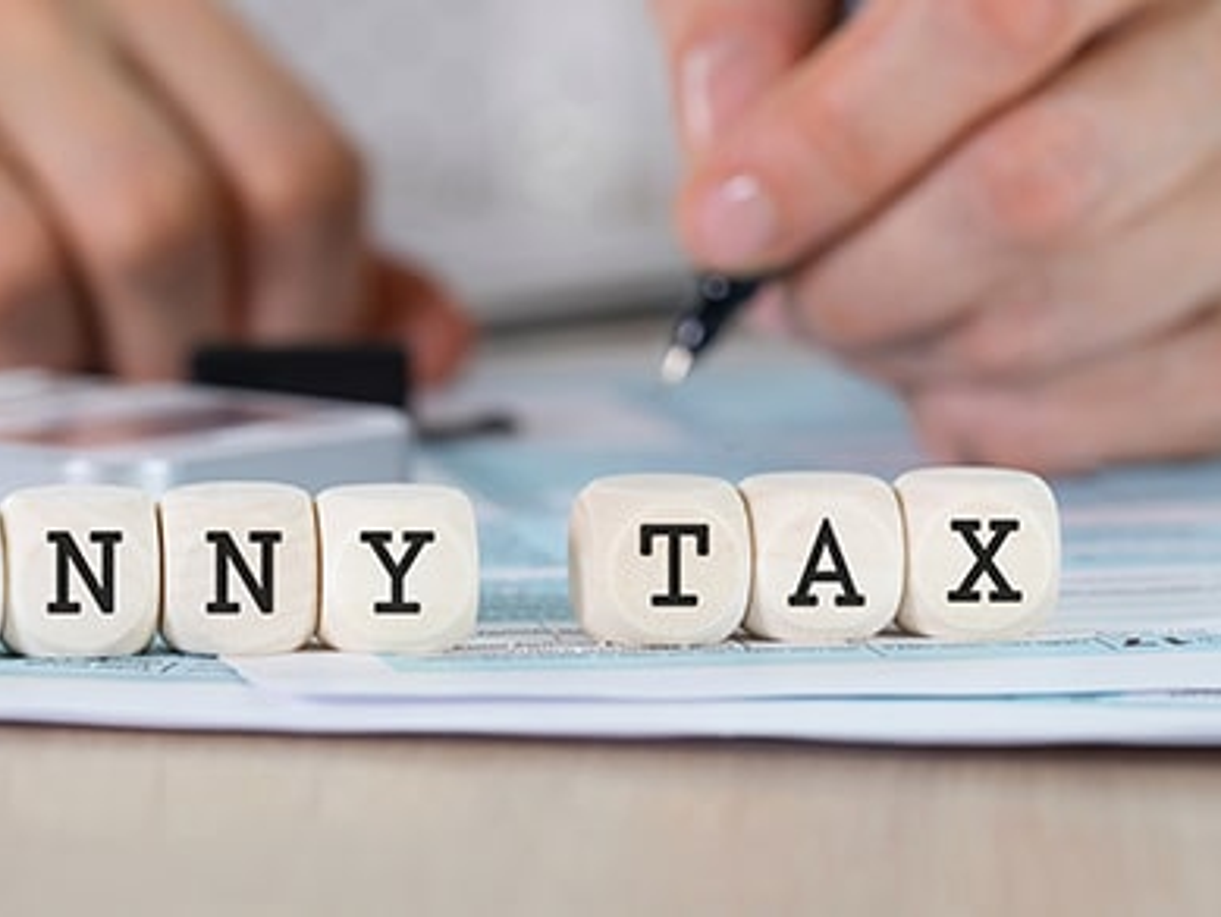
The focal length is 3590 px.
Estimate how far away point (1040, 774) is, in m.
0.192
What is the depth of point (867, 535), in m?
0.211
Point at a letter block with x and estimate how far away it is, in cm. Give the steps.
Pixel: (977, 554)
Endpoints: (974, 469), (984, 639)
Size in the image = √((984 - 974)² + (639 - 469)²) = 170 px
Physical size ≈ 1.0 cm
Depth = focal length · physical size / size in the image = 3590 · 1.0 / 170 = 21.1 cm
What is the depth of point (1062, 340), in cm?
28.8
